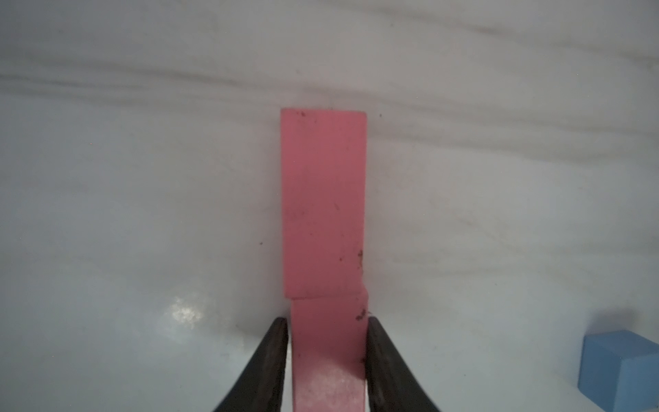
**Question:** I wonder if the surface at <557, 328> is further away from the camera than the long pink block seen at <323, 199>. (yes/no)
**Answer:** Yes.

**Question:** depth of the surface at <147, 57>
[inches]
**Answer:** Around 3.0 inches.

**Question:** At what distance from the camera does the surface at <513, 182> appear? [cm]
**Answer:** Around 10.2 centimetres.

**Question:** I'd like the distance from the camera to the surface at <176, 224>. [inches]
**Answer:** Around 3.4 inches.

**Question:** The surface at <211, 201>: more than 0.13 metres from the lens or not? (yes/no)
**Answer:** No.

